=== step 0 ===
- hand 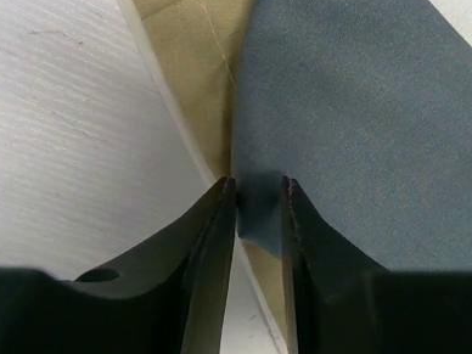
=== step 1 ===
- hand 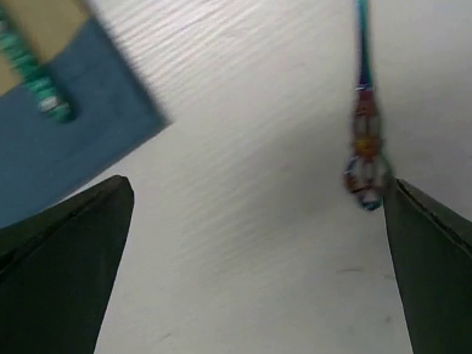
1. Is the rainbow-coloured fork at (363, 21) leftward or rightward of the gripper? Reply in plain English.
The rainbow-coloured fork at (363, 21) lies to the gripper's right.
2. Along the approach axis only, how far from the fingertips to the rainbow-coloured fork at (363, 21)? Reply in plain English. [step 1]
The axial distance from the jaws to the rainbow-coloured fork at (363, 21) is 10.9 cm.
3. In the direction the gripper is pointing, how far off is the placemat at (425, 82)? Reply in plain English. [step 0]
The forward distance from the fingertips along the tool axis to the placemat at (425, 82) is 4.1 cm.
